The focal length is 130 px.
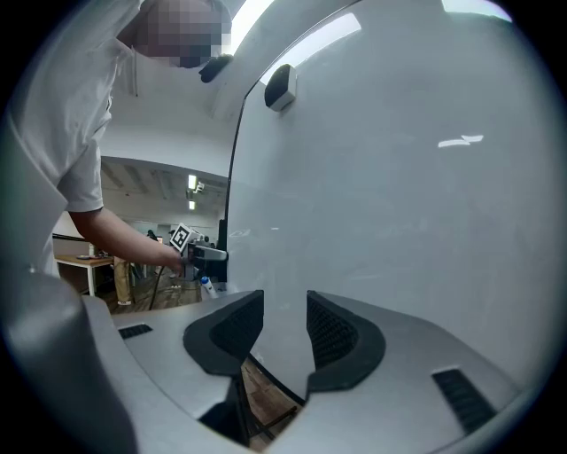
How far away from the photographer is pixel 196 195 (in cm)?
437.5

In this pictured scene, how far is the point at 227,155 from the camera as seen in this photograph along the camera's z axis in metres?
2.022

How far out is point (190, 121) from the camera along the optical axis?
64.33 inches

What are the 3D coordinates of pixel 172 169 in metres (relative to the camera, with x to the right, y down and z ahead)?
(-1.703, -0.850, 1.595)

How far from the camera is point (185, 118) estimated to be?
1.584 m

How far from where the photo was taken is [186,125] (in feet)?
5.270

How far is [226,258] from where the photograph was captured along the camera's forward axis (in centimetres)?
33.9

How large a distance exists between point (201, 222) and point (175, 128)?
213.38 inches

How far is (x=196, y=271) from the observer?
326 millimetres

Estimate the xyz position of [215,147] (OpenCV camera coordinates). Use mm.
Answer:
(-1150, -1304, 1909)

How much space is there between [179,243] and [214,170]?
6.522 feet

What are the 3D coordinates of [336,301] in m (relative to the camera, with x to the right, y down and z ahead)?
(0.035, 0.051, 0.082)

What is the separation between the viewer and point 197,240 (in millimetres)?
351

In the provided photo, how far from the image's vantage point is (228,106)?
1.765 m

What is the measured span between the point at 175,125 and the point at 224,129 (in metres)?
0.846

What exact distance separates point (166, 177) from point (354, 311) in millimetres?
5914
